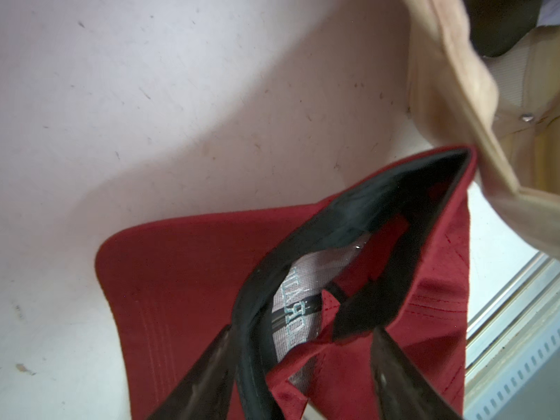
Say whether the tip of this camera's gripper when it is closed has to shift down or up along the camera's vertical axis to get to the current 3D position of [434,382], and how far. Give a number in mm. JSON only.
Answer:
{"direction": "down", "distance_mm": 54}

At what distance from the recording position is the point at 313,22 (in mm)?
135

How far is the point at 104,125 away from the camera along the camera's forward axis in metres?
0.130

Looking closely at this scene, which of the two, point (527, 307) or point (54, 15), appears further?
point (527, 307)

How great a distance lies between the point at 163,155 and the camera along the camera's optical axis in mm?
138

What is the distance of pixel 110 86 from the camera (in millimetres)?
127

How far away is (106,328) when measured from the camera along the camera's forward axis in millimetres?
153

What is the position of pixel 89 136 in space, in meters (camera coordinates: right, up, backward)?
(-0.097, 0.036, -0.130)

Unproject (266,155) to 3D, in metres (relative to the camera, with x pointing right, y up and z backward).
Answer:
(-0.008, 0.032, -0.147)

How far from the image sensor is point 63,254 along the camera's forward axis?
0.141m

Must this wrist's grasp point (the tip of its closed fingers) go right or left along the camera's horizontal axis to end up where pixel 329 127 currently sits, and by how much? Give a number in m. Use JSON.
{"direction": "right", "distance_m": 0.024}

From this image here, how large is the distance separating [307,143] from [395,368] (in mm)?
119

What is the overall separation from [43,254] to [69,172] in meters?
0.045

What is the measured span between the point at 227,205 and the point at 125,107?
0.231ft

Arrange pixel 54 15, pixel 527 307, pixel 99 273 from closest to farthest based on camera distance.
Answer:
pixel 54 15
pixel 99 273
pixel 527 307

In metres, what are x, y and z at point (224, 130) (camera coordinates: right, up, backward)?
(-0.032, 0.043, -0.140)

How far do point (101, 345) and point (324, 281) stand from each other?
142 millimetres

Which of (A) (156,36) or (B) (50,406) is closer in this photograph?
(A) (156,36)

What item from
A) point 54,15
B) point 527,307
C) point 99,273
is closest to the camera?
point 54,15

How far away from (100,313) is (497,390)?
38.1cm

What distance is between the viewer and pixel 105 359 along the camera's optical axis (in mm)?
157

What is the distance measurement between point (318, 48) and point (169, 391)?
8.59 inches

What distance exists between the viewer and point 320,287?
16.0cm

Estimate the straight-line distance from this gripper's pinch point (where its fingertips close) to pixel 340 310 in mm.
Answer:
72

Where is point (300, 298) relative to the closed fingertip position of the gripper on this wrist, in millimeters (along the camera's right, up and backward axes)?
(5, -7, -64)

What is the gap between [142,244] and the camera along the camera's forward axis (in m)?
0.141
